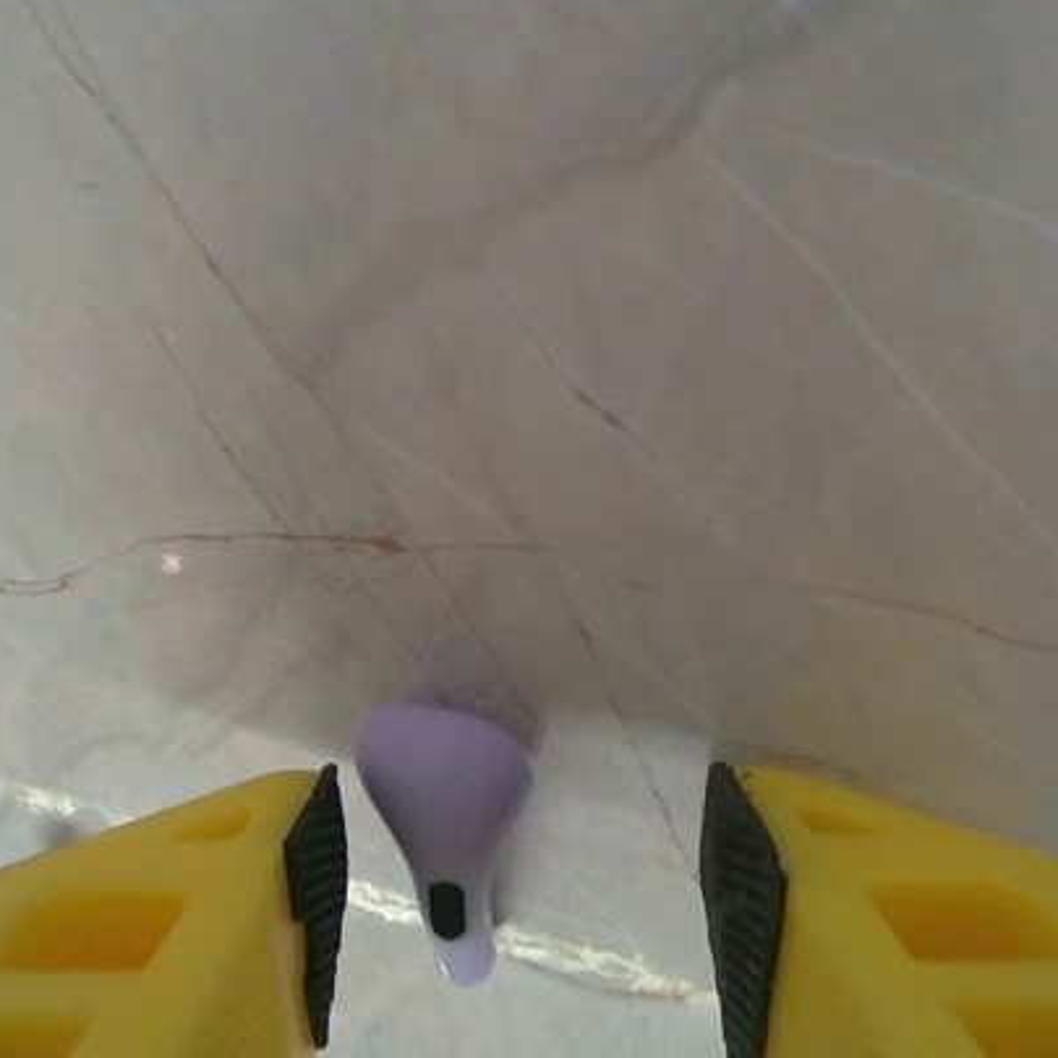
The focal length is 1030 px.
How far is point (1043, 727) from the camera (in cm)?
8.3
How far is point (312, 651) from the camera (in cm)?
9.8
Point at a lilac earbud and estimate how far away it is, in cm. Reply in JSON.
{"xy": [445, 777], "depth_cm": 9.1}
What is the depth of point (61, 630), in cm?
10.5
